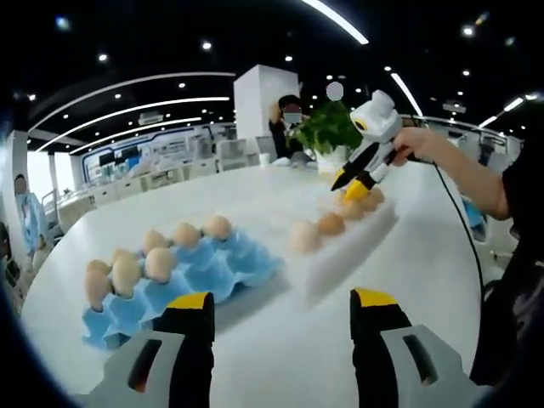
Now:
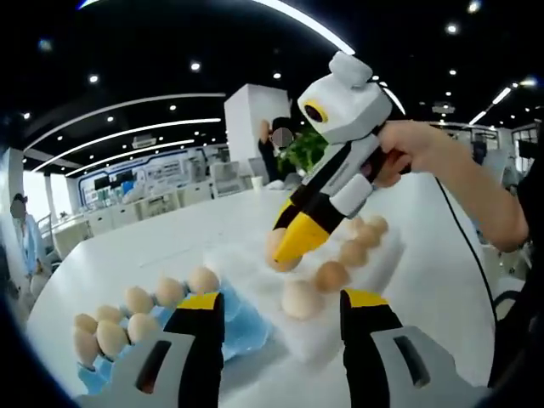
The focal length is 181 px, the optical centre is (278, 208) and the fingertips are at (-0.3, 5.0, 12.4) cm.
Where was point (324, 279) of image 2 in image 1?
[324, 225]
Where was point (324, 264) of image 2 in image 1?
[325, 214]
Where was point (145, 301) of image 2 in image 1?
[162, 243]
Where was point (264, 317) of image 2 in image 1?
[271, 254]
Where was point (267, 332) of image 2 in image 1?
[273, 267]
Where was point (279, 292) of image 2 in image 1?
[285, 234]
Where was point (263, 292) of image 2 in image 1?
[271, 235]
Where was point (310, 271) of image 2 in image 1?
[313, 218]
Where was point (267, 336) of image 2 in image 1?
[273, 270]
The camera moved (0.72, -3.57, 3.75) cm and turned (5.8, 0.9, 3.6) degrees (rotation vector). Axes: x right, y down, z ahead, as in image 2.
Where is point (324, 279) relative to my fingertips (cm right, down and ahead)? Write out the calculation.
Same point in image 1: (324, 225)
Lens distortion: too large to triangulate
Depth by eye ≈ 17.6 cm
Right of the camera ≈ 4.9 cm
Down from the camera ≈ 7.4 cm
From the fingertips = (right, down, depth) − fingertips = (4.9, 7.4, 17.6) − (-0.3, 5.0, 12.4) = (5.2, 2.4, 5.2) cm
Would closing now pinch that exact spot? no
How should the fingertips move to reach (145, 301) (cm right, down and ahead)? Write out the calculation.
Same point in image 1: (162, 243)
Lens distortion: too large to triangulate
Depth by eye ≈ 15.0 cm
Right of the camera ≈ -15.7 cm
Down from the camera ≈ 11.0 cm
From the fingertips = (right, down, depth) − fingertips = (-15.7, 11.0, 15.0) − (-0.3, 5.0, 12.4) = (-15.4, 6.0, 2.6) cm
Would closing now pinch that exact spot? no
